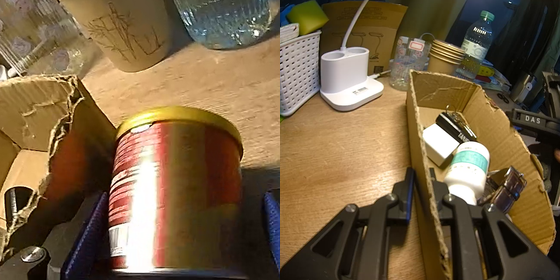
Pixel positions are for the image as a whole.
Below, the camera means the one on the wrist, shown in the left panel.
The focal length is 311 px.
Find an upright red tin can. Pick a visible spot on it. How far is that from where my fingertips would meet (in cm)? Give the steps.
Where the fingertips would meet: pixel (186, 198), depth ≈ 12.9 cm
Upright red tin can: pixel (176, 201), depth ≈ 9.4 cm
Forward = object depth - fingertip depth = 9.4 - 12.9 = -3.5 cm
Right of the fingertips ≈ -0.3 cm
Down from the fingertips ≈ -0.9 cm
Straight-line distance = √(forward² + right² + down²) = √((-3.5)² + (-0.3)² + (-0.9)²) = 3.6 cm
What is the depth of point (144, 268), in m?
0.08
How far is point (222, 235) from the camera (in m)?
0.09
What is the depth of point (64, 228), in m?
0.09
